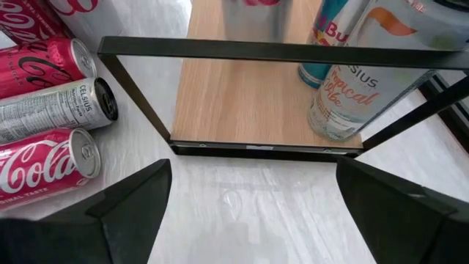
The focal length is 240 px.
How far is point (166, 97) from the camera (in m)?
0.32
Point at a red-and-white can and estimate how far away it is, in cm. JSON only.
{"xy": [49, 161], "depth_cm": 21.4}
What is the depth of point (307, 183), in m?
0.27
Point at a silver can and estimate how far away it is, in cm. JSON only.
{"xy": [90, 17], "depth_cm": 28.6}
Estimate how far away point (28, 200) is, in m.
0.23
